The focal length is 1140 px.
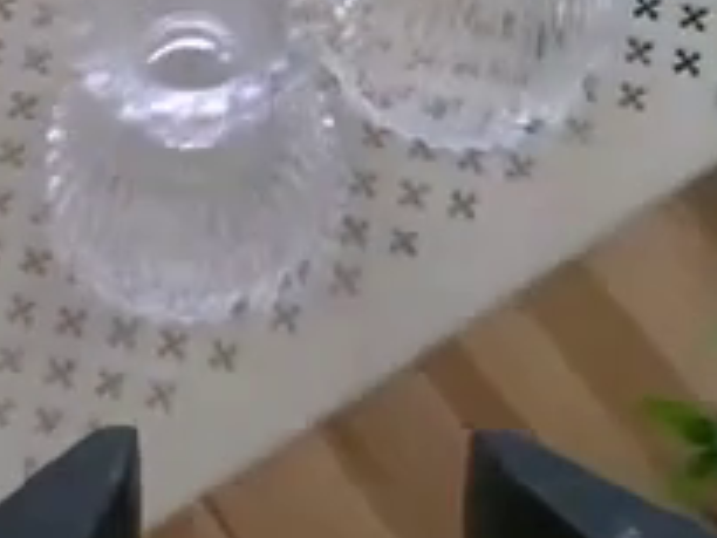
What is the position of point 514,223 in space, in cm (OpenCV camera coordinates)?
(3.4, -1.0, 26.3)

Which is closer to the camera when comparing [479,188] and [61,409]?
[61,409]

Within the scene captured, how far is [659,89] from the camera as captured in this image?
27.3 cm

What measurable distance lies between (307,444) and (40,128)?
0.622ft

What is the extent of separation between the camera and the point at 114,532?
8.5 cm

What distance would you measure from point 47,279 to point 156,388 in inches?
1.35

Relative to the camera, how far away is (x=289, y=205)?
252 millimetres

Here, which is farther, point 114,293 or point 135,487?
point 114,293

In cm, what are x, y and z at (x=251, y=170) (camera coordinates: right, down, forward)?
(-2.4, -2.2, 25.0)

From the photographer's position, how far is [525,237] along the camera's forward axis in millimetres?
263

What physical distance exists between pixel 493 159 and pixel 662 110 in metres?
0.04

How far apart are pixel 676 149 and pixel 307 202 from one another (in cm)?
8.6

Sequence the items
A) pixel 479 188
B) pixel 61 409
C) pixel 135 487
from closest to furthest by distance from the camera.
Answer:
pixel 135 487
pixel 61 409
pixel 479 188

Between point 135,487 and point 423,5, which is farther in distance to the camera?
point 423,5

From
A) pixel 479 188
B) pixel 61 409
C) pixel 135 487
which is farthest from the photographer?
pixel 479 188

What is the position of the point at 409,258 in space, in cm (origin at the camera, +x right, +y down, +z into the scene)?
(1.0, -0.2, 25.9)

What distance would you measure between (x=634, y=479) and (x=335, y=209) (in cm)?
21.3

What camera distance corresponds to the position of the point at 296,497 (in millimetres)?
404

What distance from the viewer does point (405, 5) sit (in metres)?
0.24

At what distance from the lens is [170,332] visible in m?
0.25

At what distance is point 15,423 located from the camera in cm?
24.0

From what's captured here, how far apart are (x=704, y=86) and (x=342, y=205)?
89mm

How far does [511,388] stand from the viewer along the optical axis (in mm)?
421
